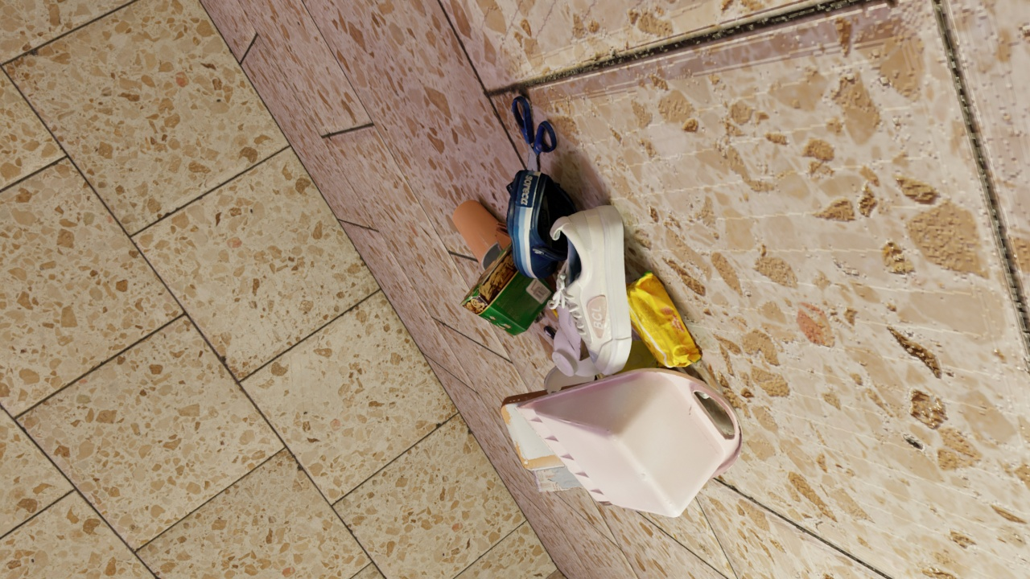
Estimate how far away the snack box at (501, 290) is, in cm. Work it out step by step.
Edges: (510, 246), (464, 308)
Actual size ≈ 11.9 cm
Apparent size = √((510 − 464)² + (308 − 246)²) = 77 px
Focal length ≈ 740 px
Distance from the camera = focal length × actual size / apparent size = 740 × 11.9 / 77 = 114.4 cm
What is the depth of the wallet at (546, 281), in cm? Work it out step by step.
Edges: (495, 225), (556, 282)
Actual size ≈ 13.4 cm
Apparent size = √((556 − 495)² + (282 − 225)²) = 83 px
Distance from the camera = focal length × actual size / apparent size = 740 × 13.4 / 83 = 119.5 cm
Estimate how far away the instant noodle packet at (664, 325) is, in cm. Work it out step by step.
Edges: (634, 281), (683, 367)
Actual size ≈ 12.6 cm
Apparent size = √((683 − 634)² + (367 − 281)²) = 99 px
Distance from the camera = focal length × actual size / apparent size = 740 × 12.6 / 99 = 94.2 cm
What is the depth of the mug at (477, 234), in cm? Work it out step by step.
Edges: (463, 201), (497, 257)
Actual size ≈ 11.4 cm
Apparent size = √((497 − 463)² + (257 − 201)²) = 66 px
Distance from the camera = focal length × actual size / apparent size = 740 × 11.4 / 66 = 127.8 cm
